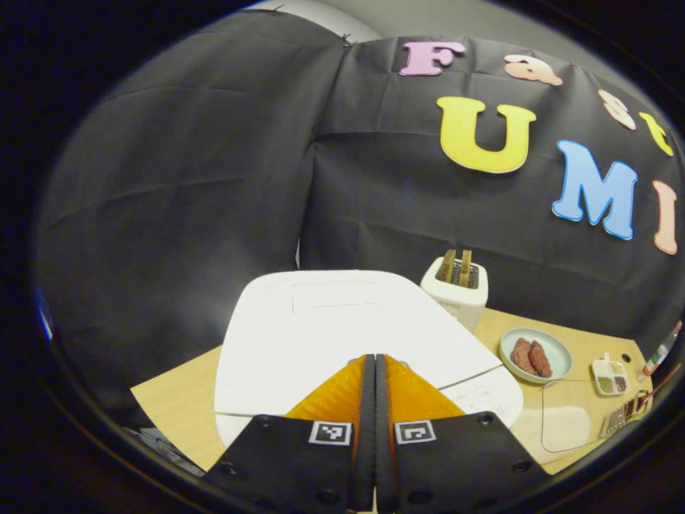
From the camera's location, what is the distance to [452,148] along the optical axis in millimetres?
612

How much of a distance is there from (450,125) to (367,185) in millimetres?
408

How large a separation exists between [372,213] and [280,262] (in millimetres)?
466

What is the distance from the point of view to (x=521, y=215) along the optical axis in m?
0.540

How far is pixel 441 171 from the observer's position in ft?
2.153

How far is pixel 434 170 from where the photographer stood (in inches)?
26.30

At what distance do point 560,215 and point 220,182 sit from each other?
3.696ft

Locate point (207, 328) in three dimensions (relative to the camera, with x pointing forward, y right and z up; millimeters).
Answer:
(769, -557, -318)

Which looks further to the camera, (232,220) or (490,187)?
(232,220)

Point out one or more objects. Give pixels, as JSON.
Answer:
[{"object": "white rice cooker", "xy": [342, 328]}]

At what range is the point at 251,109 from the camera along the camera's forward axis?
2.068ft

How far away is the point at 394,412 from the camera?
0.079 m

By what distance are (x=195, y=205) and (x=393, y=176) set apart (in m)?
0.699

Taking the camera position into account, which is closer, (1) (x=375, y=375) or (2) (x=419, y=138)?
(1) (x=375, y=375)

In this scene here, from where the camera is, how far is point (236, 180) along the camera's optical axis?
28.31 inches

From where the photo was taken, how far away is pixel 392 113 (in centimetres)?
70.3

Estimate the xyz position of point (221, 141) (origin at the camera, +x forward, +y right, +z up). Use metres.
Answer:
(0.611, -0.433, 0.445)
